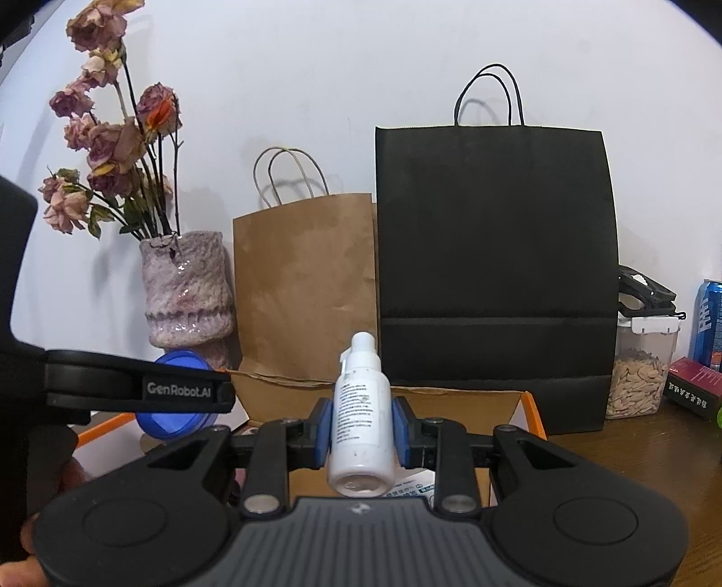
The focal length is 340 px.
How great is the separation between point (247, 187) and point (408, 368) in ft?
1.13

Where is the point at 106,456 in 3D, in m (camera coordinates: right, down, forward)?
(-0.210, 0.106, 0.200)

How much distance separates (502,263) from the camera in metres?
0.29

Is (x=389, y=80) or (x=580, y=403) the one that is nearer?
(x=580, y=403)

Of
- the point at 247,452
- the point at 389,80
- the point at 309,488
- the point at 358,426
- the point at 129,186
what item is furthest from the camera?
the point at 389,80

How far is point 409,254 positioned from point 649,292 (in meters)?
0.26

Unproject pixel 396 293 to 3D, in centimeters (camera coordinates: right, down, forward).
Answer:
(3.3, -3.1, 31.8)

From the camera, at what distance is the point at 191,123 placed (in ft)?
1.44

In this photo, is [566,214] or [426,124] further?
[426,124]

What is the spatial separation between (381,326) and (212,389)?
21.5 cm

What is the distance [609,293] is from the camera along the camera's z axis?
26.3 centimetres

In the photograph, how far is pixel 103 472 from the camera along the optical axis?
7.52 inches

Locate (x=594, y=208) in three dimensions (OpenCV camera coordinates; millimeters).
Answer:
(224, -114, 253)

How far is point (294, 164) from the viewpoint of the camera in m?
0.42

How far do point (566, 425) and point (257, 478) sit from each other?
337 mm

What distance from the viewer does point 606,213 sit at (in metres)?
0.25

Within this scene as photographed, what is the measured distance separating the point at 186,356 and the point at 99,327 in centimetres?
60.2

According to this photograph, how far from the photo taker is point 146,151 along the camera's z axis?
0.993ft

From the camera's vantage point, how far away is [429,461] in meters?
0.10

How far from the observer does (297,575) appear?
0.04 meters

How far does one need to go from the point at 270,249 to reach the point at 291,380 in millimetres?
169

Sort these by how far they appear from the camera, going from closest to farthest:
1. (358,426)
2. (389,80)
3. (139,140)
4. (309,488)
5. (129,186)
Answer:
(358,426), (309,488), (139,140), (129,186), (389,80)

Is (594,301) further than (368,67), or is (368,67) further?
(368,67)
